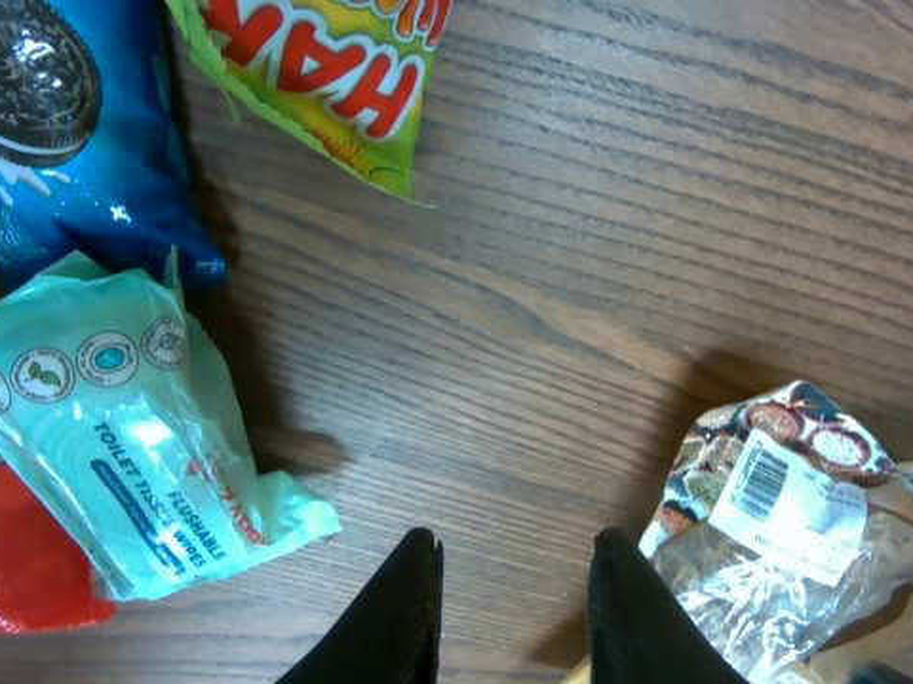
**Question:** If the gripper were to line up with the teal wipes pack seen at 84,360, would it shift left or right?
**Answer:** left

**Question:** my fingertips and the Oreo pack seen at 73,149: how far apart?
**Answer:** ~14.0 cm

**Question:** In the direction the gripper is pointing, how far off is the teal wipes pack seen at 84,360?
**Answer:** ~6.7 cm

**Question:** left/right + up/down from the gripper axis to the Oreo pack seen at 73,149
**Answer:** left 10.3 cm, then up 5.0 cm

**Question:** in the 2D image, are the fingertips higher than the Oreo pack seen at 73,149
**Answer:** no

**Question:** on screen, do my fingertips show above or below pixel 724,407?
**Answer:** below

